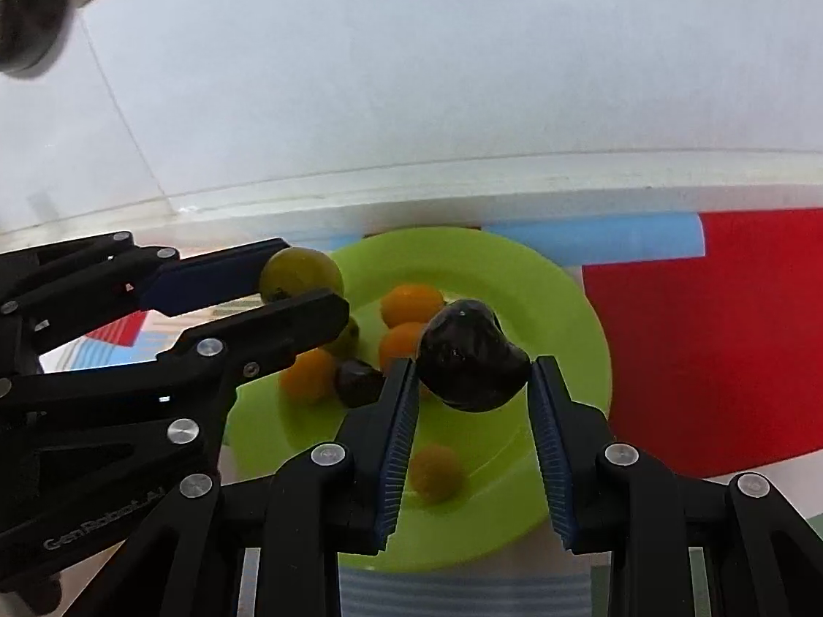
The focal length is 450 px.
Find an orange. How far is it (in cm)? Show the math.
Position in the image: (411, 301)
Edges: (380, 308), (444, 299)
Span in pixels = √((444 − 380)² + (308 − 299)²) = 65 px
Real span ≈ 3.7 cm
Depth = focal length × real span / span in pixels = 450 × 3.7 / 65 = 25.6 cm
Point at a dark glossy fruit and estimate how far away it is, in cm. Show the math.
Position in the image: (468, 364)
Edges: (434, 317), (503, 403)
Span in pixels = √((503 − 434)² + (403 − 317)²) = 110 px
Real span ≈ 3.0 cm
Depth = focal length × real span / span in pixels = 450 × 3.0 / 110 = 12.3 cm
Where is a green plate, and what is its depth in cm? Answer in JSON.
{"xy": [541, 308], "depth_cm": 25.8}
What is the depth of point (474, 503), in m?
0.18
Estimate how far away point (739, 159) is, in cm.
27.7
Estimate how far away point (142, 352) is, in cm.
28.0
